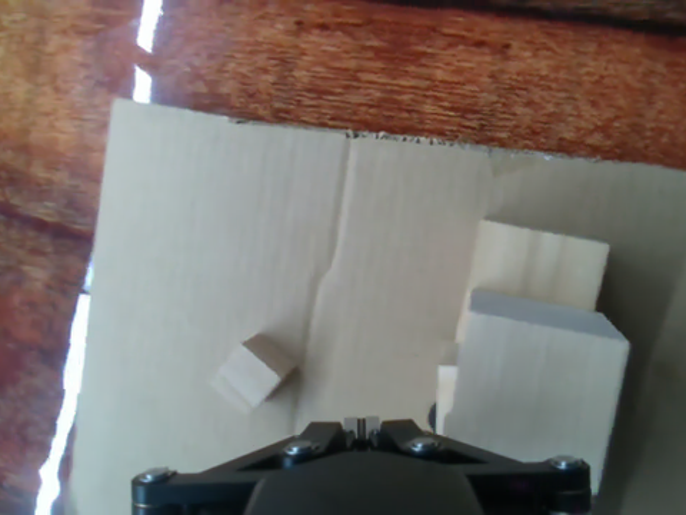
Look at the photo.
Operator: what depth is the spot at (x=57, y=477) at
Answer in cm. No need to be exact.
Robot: Somewhere near 43 cm.
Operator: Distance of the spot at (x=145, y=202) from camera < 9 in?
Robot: no
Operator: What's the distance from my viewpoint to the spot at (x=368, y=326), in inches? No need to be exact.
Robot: It's about 15 in away.
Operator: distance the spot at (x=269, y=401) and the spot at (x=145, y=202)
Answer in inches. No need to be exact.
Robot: approx 6 in
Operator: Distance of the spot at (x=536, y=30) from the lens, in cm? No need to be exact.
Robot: That's 35 cm.
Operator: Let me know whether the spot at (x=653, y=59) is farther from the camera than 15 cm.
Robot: yes
